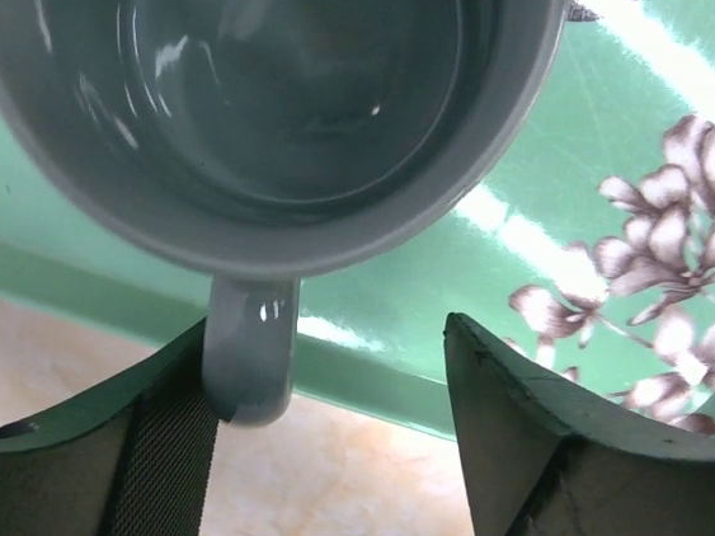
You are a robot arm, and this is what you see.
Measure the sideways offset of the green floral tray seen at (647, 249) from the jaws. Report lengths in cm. For the green floral tray: 10.1 cm to the right.
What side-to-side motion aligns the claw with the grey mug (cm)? About 1.7 cm to the left, I think.
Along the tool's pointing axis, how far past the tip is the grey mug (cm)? 3.4 cm along the approach axis.
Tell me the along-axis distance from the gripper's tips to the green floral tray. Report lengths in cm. The green floral tray is 3.4 cm ahead.
